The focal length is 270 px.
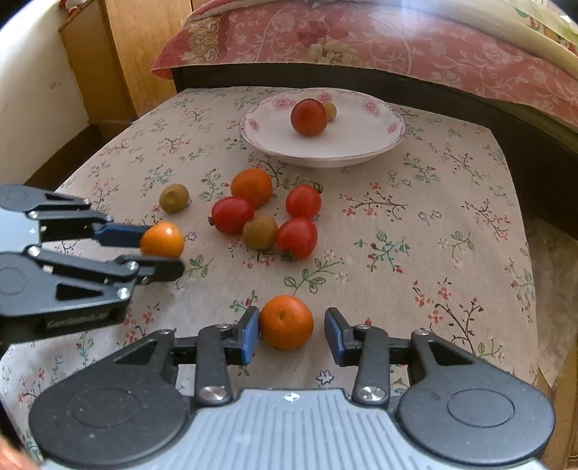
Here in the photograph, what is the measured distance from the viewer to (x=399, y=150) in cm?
27.5

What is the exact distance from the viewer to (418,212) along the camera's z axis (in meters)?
0.217

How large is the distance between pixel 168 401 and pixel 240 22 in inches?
21.02

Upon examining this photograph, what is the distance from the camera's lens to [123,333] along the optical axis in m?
0.169

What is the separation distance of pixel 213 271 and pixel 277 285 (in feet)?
0.169

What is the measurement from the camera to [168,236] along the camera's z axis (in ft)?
0.581

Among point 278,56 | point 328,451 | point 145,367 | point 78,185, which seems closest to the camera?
point 328,451

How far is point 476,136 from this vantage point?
28.6 cm

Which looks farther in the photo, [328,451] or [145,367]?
[145,367]

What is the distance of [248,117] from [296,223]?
17.4 cm

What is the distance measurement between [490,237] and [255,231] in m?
0.204

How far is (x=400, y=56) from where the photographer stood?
28.4 centimetres

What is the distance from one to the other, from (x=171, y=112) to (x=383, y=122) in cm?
35.0

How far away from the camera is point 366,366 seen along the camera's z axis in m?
0.071

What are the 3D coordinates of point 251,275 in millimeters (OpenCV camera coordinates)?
(-29, 17, 194)

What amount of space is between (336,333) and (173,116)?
433 millimetres

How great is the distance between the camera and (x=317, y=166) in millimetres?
237

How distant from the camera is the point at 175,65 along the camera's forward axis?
1.326ft

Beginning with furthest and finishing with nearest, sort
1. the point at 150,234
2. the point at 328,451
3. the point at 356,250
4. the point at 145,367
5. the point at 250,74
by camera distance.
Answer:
the point at 250,74 → the point at 356,250 → the point at 150,234 → the point at 145,367 → the point at 328,451

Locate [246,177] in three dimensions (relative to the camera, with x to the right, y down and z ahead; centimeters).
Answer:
(-3.8, -6.2, 22.1)

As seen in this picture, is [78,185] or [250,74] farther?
[250,74]

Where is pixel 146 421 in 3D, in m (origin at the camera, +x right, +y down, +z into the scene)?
(-0.030, 0.036, 0.042)

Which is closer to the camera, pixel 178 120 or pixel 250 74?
pixel 178 120
